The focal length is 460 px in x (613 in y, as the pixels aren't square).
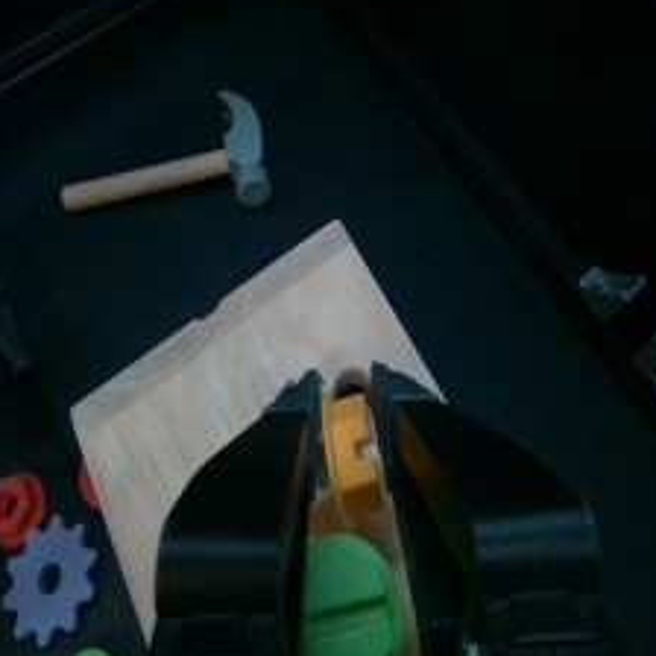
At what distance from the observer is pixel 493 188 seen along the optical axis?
35.2cm

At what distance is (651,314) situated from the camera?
0.979ft

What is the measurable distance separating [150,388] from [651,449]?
12.06 inches

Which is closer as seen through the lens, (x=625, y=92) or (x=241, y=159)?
(x=625, y=92)

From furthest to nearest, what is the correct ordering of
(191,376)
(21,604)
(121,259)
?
(121,259) → (21,604) → (191,376)

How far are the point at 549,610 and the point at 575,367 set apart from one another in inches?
11.08

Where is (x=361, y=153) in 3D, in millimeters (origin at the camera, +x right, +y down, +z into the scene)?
(27, -107, 377)

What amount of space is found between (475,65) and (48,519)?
369mm

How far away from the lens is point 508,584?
7.1 centimetres

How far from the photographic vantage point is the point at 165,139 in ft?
1.244

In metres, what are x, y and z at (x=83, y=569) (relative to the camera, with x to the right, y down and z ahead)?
(-0.143, 0.106, 0.264)

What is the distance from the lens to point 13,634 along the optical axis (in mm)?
254

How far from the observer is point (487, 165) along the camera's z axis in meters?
0.359

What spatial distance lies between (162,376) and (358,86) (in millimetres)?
293

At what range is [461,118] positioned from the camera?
0.370 m

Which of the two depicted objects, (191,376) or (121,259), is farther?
(121,259)

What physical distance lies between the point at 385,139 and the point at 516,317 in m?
0.153

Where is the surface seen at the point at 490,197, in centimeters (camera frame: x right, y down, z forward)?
(12.5, -7.5, 35.5)

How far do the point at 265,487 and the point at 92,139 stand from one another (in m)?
0.375

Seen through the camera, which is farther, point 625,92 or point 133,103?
point 133,103

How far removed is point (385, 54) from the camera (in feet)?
1.294

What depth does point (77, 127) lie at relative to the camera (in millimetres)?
382

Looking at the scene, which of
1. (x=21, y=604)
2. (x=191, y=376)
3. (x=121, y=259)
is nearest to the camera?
(x=191, y=376)
